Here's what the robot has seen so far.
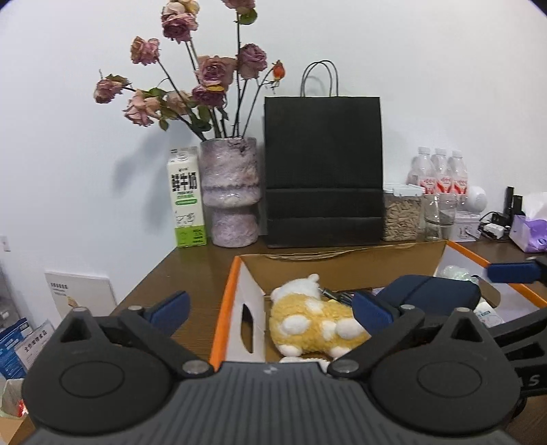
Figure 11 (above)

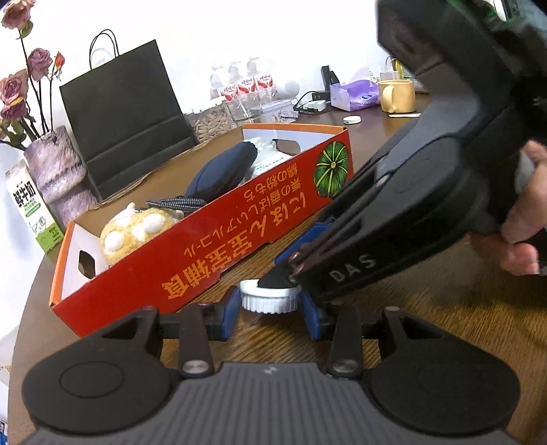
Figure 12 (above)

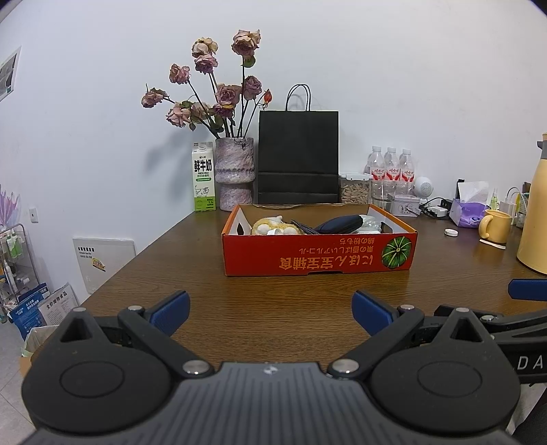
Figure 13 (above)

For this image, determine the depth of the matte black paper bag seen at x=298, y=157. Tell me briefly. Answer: Roughly 77.5 centimeters.
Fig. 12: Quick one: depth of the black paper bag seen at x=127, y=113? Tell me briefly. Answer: Roughly 46.1 centimeters.
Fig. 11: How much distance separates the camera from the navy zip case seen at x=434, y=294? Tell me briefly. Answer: 21.3 centimeters.
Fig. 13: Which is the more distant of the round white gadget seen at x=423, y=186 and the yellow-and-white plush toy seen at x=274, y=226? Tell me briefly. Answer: The round white gadget.
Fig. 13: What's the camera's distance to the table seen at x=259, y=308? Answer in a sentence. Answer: It's 32.5 centimeters away.
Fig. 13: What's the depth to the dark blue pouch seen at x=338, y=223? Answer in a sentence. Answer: It's 45.2 centimeters away.
